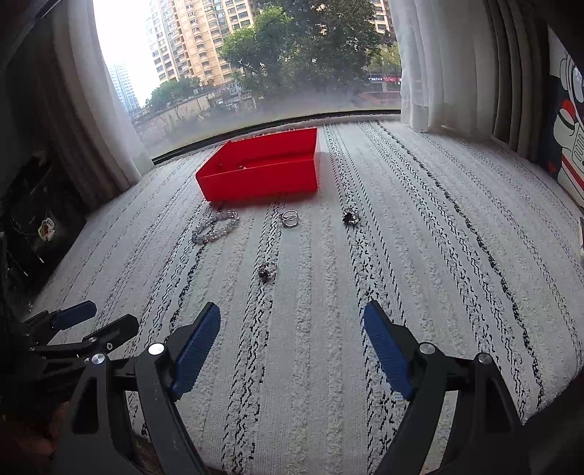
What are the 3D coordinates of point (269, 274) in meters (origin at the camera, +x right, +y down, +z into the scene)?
(-0.022, 0.032, 0.232)

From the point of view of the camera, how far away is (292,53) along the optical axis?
19.73 inches

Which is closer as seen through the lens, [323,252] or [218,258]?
[323,252]

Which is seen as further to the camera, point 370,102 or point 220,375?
point 370,102

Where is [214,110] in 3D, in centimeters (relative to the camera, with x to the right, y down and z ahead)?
(-25.5, -45.0, 63.4)

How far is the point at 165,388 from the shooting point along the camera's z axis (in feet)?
0.173

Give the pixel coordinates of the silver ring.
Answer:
(289, 219)

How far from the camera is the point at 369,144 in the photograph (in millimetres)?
452

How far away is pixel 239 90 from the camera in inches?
23.21

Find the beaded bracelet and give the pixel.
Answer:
(215, 227)

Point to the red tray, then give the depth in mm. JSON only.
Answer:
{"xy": [261, 175], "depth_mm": 331}

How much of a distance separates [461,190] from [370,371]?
309mm

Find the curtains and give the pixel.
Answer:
[431,65]

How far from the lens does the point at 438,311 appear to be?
0.164 meters

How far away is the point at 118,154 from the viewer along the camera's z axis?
563mm

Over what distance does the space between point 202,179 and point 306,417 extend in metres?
0.359

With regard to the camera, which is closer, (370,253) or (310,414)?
(310,414)

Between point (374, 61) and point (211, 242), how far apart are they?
2.287 feet

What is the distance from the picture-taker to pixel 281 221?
0.988 ft

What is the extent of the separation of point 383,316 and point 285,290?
0.136m

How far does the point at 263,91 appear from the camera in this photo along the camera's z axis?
0.591 metres

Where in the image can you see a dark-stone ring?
(350, 217)
